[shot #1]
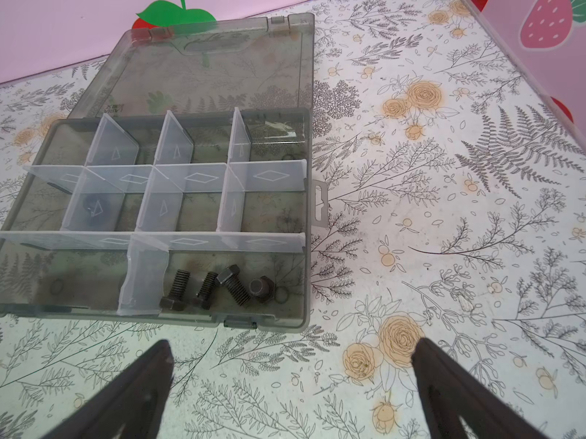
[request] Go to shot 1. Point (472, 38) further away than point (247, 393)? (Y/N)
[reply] Y
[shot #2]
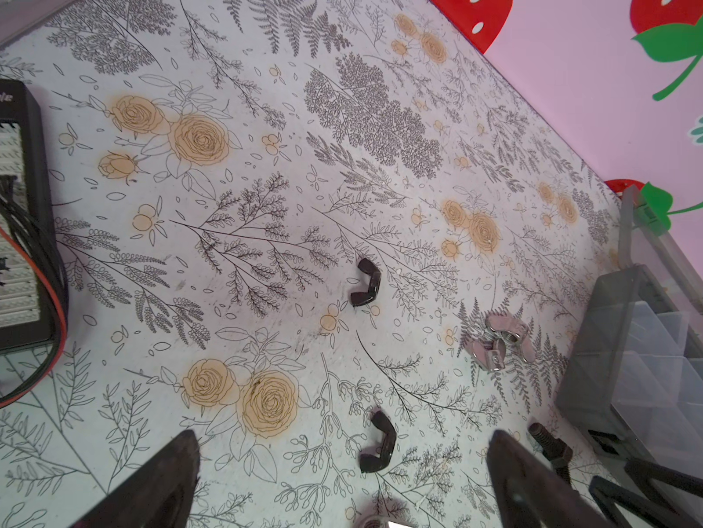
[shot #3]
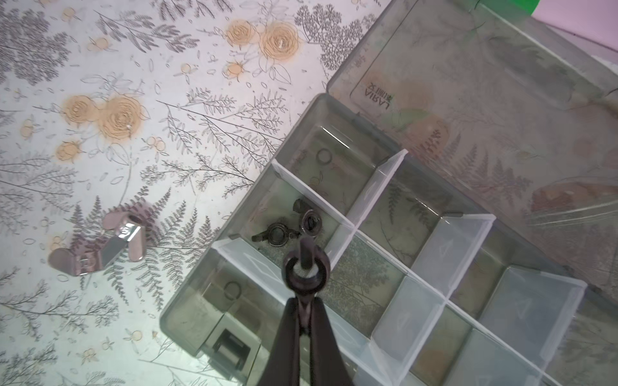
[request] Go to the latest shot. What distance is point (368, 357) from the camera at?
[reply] roughly 154mm
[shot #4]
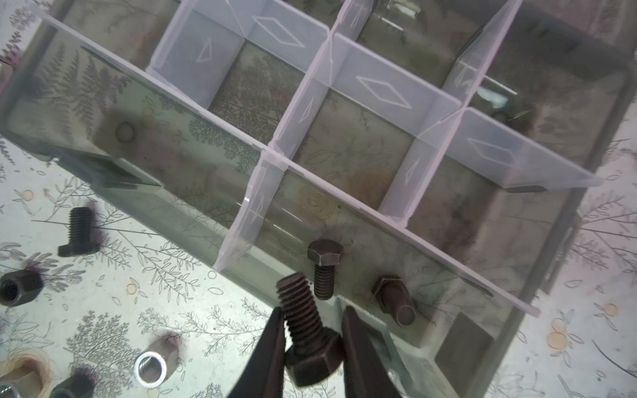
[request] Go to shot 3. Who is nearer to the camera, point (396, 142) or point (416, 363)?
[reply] point (396, 142)
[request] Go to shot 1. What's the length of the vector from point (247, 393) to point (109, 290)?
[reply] roughly 171mm
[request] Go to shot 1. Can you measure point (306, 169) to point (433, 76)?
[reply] roughly 225mm
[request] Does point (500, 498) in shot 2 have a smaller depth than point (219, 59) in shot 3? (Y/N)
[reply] Y
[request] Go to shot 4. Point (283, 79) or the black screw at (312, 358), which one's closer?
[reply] the black screw at (312, 358)
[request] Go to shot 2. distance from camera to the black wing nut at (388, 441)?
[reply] roughly 204mm
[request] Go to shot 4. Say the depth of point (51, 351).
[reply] roughly 168mm
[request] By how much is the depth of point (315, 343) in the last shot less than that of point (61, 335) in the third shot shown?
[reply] 117mm
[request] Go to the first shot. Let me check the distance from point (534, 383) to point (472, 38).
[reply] roughly 376mm
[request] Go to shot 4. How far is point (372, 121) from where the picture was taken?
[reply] roughly 166mm
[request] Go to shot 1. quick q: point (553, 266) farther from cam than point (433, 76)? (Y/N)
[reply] N
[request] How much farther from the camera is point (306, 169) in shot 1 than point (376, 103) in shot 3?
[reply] 34mm
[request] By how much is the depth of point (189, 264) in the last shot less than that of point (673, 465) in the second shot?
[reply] 147mm
